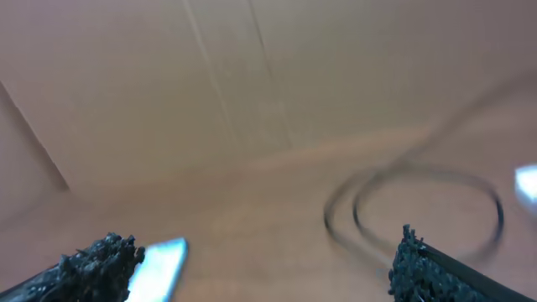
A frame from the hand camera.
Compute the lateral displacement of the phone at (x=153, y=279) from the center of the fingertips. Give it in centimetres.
Something like 16 centimetres to the left.
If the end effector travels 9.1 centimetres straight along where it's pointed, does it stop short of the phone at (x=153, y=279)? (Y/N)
Y
